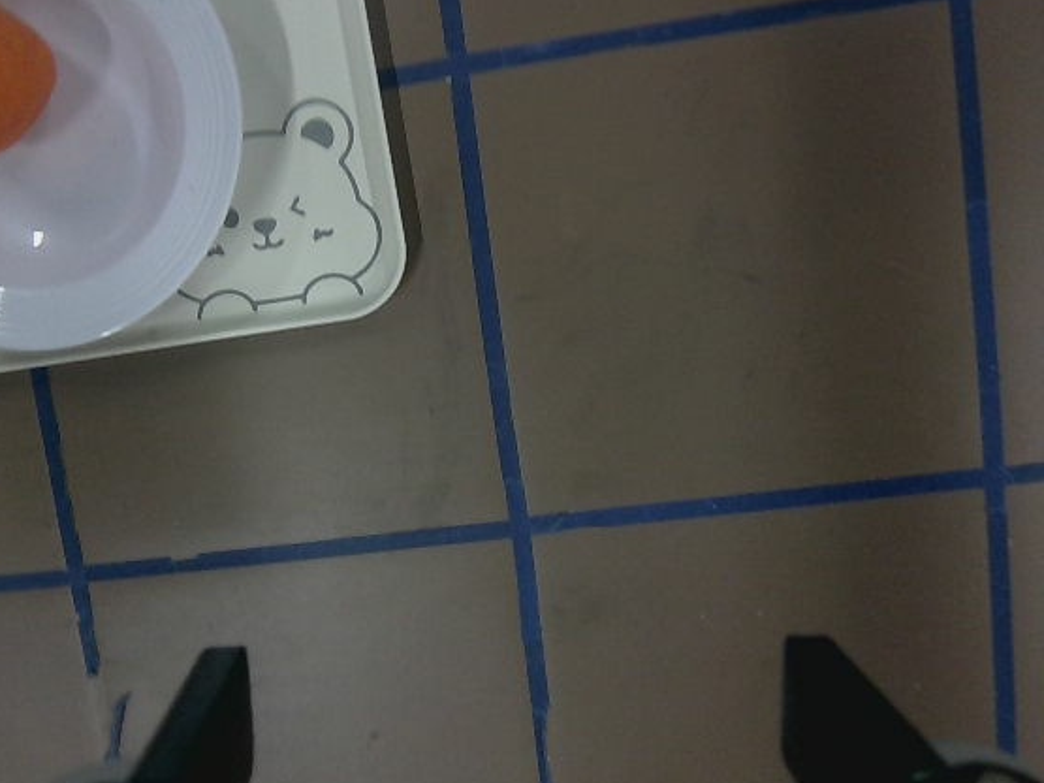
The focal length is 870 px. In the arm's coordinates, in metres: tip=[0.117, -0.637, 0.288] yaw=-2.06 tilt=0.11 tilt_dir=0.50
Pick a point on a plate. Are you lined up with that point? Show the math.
Plate: at (42, 245)
Spot straight below the gripper: (522, 426)
Error right in the image ≈ -0.247 m
Error up in the image ≈ 0.098 m
Image right, in the arm's axes = (cos(yaw), sin(yaw)) = (cos(-2.06), sin(-2.06)) = (-0.470, -0.883)
Image up, in the arm's axes = (-sin(yaw), cos(yaw)) = (0.883, -0.470)
Move = error right × image right + error up × image up = -0.247 × (-0.470, -0.883) + 0.098 × (0.883, -0.470) = (0.203, 0.172) m
Goal = tip + move = (0.117, -0.637) + (0.203, 0.172) = (0.320, -0.465) m
Length of the move = √(0.203² + 0.172²) = 0.266 m
Lined up (within 0.02 m)? 0.266 ≥ 0.02, so no
